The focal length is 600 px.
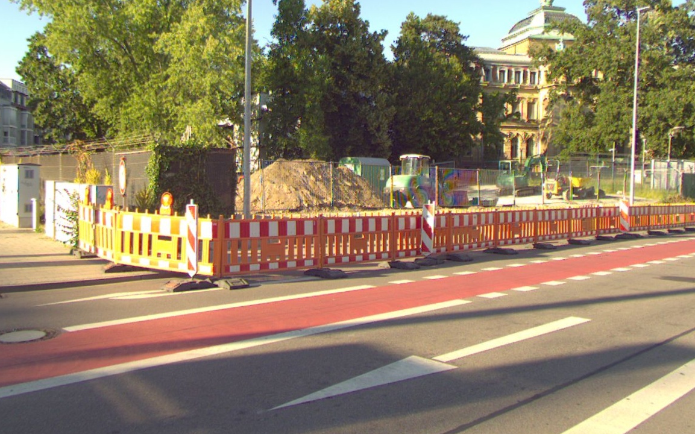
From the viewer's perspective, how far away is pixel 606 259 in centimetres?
1417

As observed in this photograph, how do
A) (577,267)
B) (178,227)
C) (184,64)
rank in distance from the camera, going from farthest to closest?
(184,64)
(577,267)
(178,227)

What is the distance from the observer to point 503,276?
11.1 metres

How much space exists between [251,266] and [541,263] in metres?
6.51

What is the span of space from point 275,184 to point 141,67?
78.9ft

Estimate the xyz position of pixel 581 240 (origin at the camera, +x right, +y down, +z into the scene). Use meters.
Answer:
(6.90, 0.65, 18.98)

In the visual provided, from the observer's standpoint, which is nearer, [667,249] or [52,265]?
[52,265]

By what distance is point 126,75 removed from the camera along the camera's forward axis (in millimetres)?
40854

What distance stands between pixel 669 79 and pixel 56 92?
65.6 m

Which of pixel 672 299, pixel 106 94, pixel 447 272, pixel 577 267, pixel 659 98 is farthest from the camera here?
pixel 659 98

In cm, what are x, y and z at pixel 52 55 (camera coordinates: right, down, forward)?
(-2355, -1235, 4486)

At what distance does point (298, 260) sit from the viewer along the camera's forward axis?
1085cm

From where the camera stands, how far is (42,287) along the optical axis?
8.98 metres

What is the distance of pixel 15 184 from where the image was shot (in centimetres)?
1659

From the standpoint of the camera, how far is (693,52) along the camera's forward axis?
6742cm

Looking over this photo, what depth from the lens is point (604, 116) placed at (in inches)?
2773

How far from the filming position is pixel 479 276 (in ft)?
36.1

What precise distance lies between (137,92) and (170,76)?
22.7 feet

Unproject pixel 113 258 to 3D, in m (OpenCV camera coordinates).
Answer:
(-4.29, 0.74, 10.54)

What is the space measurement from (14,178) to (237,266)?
35.0ft

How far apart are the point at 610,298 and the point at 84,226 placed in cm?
934

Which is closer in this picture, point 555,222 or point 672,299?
point 672,299

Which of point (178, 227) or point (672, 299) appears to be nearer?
point (672, 299)
